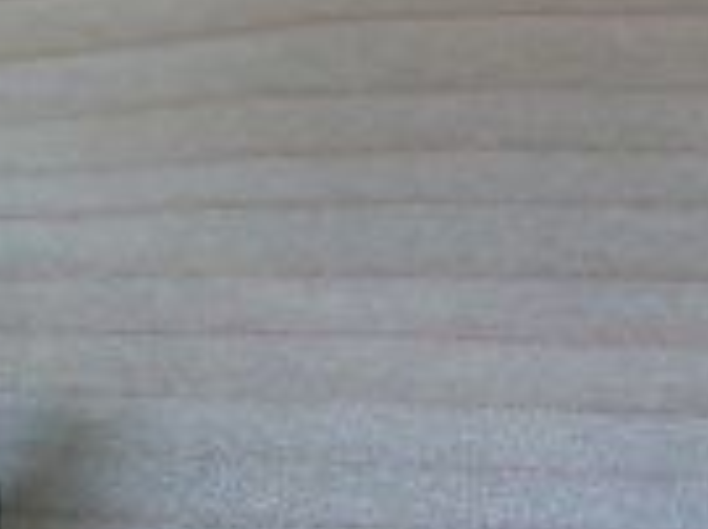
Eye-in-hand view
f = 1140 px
Can you tell how far pixel 652,75 is from the camera in meters? Number only.
Answer: 0.114
Distance of pixel 249,274 from camera < 0.07 meters?
Answer: no
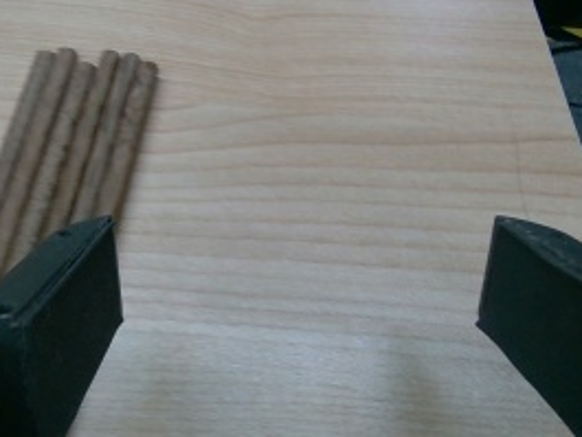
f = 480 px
Can you tell how far pixel 84,119 is from the camera in meters? Number only.
Answer: 0.149
Distance of pixel 192,110 from camera < 0.09 meters?
Answer: no
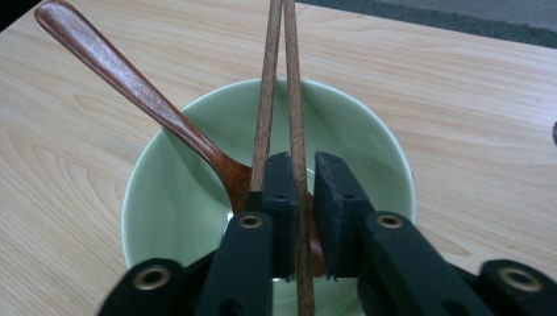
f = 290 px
Can you tell how far pixel 266,146 is from the camera in meters? Number only.
Answer: 0.109
Distance of pixel 13,190 from camera < 0.45 meters?
Answer: yes
